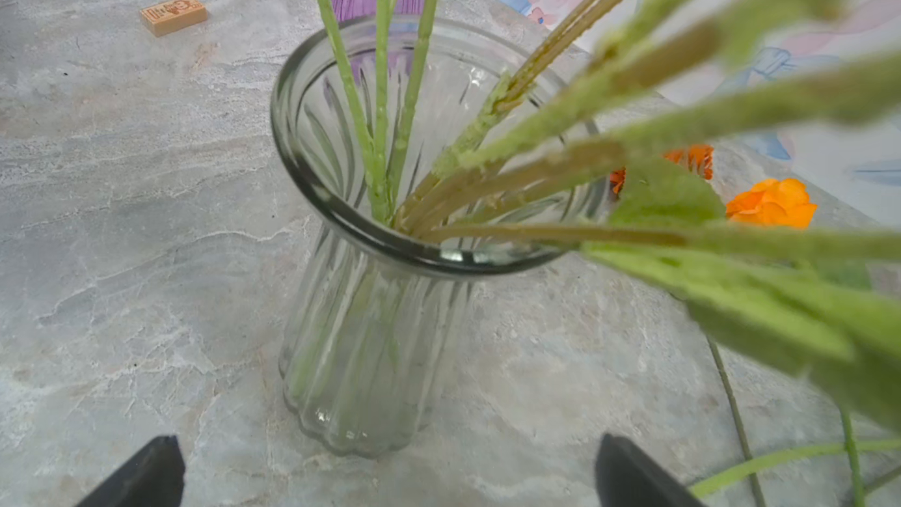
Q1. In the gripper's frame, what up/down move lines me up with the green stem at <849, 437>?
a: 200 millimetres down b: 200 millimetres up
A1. a

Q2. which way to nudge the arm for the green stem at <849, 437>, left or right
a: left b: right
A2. b

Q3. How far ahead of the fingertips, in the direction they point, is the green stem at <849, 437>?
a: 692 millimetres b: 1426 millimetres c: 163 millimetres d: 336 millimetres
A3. c

